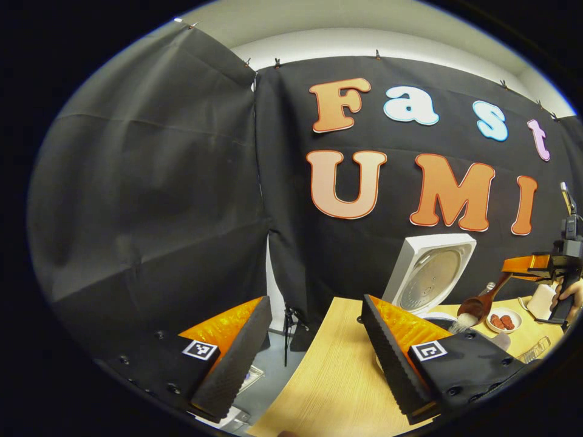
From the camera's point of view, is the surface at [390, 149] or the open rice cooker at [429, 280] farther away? The surface at [390, 149] is further away.
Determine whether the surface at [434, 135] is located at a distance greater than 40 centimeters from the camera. yes
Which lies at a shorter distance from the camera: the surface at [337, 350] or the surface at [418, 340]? The surface at [418, 340] is nearer.
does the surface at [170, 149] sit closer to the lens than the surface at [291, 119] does yes
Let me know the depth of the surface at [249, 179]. The surface at [249, 179] sits about 84.6 centimeters away.
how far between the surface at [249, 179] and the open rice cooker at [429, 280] The distance is about 79.4 centimeters.
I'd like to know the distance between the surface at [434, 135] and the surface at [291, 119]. That's roughly 64.4 centimeters.
